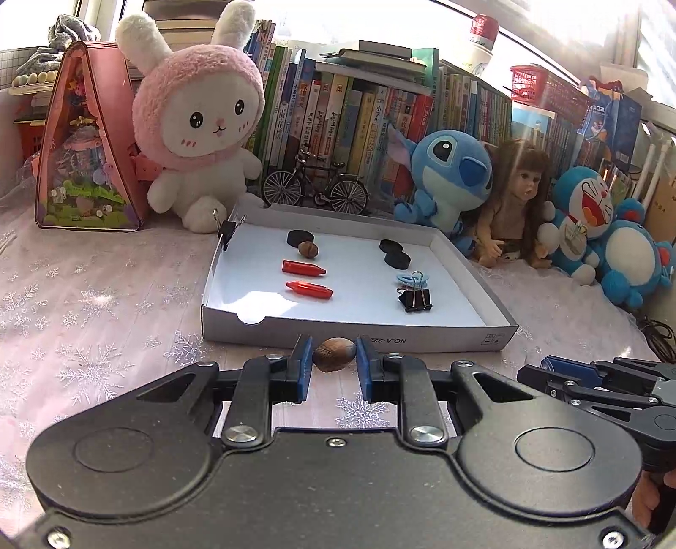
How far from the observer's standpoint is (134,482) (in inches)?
1.49

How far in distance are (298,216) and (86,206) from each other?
0.296 meters

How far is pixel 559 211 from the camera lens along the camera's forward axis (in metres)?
0.535

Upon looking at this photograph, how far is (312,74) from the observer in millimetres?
441

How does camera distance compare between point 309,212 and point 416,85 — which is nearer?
point 309,212

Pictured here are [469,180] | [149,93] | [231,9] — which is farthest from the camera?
[469,180]

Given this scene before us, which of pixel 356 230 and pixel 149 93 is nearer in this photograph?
pixel 149 93

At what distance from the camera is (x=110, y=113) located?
264 mm

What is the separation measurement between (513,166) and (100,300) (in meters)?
0.594

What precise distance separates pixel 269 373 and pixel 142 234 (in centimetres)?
33.6

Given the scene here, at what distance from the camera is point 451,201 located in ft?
1.499

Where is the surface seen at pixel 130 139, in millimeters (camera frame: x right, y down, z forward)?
(-261, -162, 315)

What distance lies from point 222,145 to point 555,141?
69.5 centimetres

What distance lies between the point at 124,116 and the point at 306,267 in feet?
0.988

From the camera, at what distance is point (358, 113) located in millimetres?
517

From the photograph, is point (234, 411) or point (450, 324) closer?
point (234, 411)

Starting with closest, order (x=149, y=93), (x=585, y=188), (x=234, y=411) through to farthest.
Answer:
(x=234, y=411), (x=149, y=93), (x=585, y=188)

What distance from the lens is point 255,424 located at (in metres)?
0.062

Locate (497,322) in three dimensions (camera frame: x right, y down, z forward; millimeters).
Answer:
(179, 62, 314)

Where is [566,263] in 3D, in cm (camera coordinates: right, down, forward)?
(48.7, -0.5, 53.7)

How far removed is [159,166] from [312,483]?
1.310 feet

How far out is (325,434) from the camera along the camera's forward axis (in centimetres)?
6.0

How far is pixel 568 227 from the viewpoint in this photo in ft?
1.697
